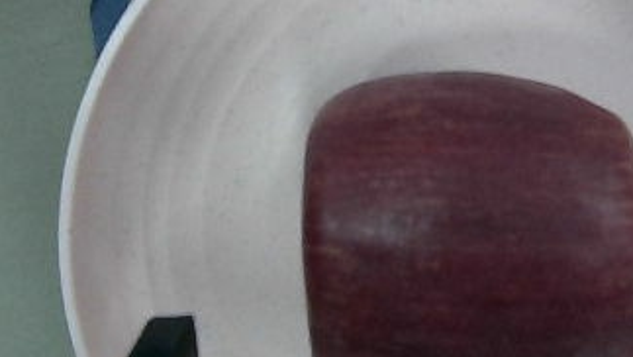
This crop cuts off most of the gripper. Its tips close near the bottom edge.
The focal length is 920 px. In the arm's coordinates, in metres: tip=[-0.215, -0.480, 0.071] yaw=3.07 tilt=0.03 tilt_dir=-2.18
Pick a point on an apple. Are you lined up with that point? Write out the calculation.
Apple: pixel (483, 279)
Spot straight below the gripper: (471, 340)
Offset right in the image ~ 0.001 m
Offset up in the image ~ 0.013 m
Image right, in the arm's axes = (cos(yaw), sin(yaw)) = (cos(3.07), sin(3.07)) = (-0.997, 0.072)
Image up, in the arm's axes = (-sin(yaw), cos(yaw)) = (-0.072, -0.997)
Move = offset right * image right + offset up * image up = 0.001 * (-0.997, 0.072) + 0.013 * (-0.072, -0.997) = (-0.002, -0.013) m
New position = tip + move = (-0.215, -0.480) + (-0.002, -0.013) = (-0.217, -0.493) m
Length of the move = sqrt((-0.002)**2 + (-0.013)**2) = 0.013 m
Lined up (within 0.02 m)? 0.013 < 0.02, so yes
